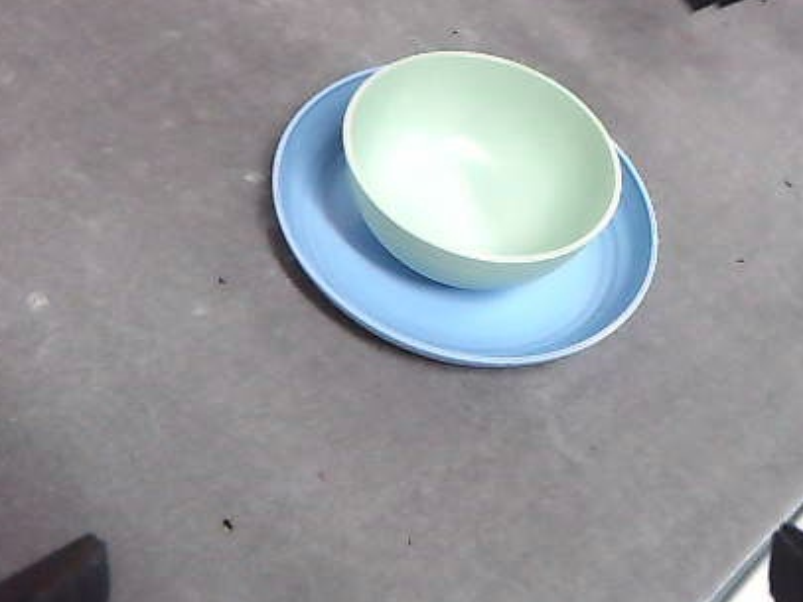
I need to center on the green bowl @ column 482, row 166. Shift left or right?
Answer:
right
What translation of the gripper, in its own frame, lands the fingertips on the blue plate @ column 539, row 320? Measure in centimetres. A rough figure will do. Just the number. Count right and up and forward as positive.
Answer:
[+5, -7, +31]
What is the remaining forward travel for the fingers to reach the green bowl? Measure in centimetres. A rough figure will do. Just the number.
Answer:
38
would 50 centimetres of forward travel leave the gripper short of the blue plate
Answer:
Nope.
